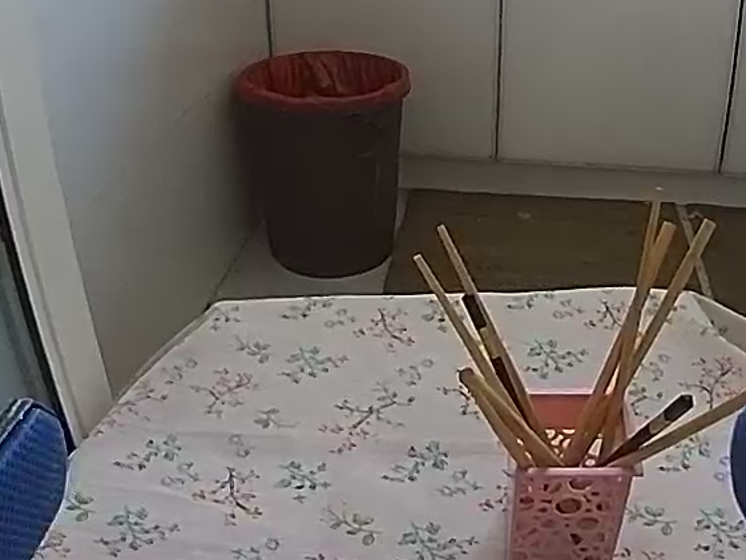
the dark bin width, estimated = 23 cm
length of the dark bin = 37 cm
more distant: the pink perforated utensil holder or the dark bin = the dark bin
